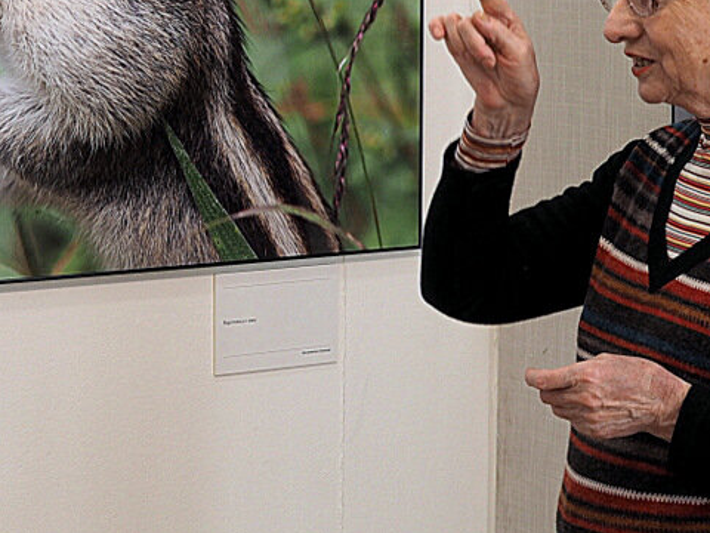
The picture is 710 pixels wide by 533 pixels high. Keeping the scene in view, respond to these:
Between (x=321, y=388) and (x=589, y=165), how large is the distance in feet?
2.06

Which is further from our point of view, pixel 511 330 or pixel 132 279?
pixel 511 330

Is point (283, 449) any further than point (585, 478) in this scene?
Yes

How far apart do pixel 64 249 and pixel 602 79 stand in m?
1.01

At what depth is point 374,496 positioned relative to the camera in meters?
2.97

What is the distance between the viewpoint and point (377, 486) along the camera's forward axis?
117 inches

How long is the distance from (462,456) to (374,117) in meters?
0.71

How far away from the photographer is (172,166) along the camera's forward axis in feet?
8.43

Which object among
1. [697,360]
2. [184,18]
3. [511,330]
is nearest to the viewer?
[697,360]

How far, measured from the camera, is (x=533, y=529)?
3.08m

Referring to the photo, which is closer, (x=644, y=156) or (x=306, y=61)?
(x=644, y=156)

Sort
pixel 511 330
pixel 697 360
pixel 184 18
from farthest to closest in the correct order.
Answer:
1. pixel 511 330
2. pixel 184 18
3. pixel 697 360

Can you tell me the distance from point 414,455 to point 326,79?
0.75 metres

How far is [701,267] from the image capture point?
5.75 ft

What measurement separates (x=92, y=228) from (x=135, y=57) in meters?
0.28

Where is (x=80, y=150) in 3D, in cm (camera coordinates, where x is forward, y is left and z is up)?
(247, 43, 18)

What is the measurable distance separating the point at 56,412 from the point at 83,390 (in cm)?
6

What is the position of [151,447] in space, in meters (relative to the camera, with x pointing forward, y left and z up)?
(2.66, 0.34, -0.31)

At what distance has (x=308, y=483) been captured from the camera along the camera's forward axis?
287 cm

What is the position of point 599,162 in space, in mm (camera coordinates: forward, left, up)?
(2849, -433, 186)

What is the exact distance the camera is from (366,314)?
2897 mm

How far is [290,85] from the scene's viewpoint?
2693mm

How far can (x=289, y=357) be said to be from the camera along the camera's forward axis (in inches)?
110
